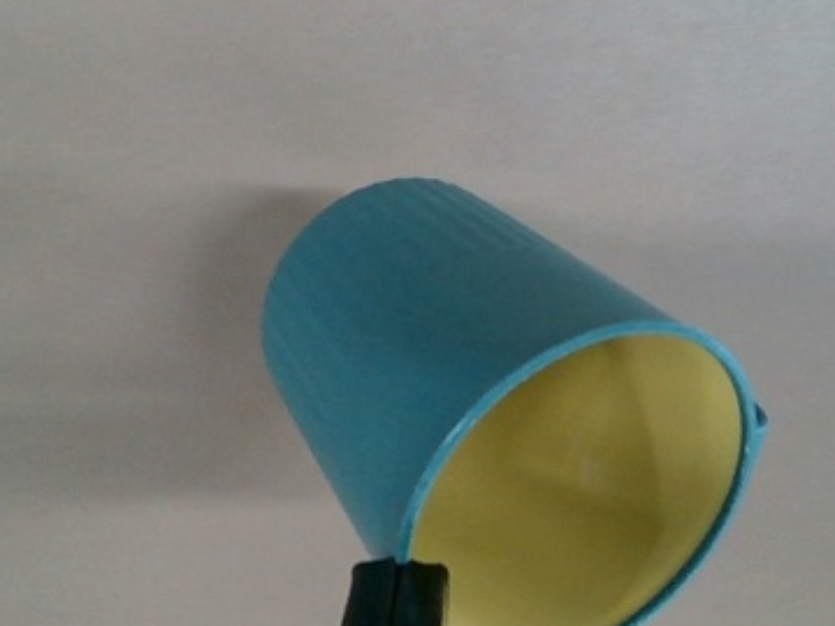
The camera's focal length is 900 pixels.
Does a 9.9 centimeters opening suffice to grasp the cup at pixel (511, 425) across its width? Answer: Yep
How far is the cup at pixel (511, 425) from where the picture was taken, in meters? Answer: About 0.235 meters from the camera.
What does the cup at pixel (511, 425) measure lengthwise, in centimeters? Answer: Roughly 11.4 centimeters at its longest.
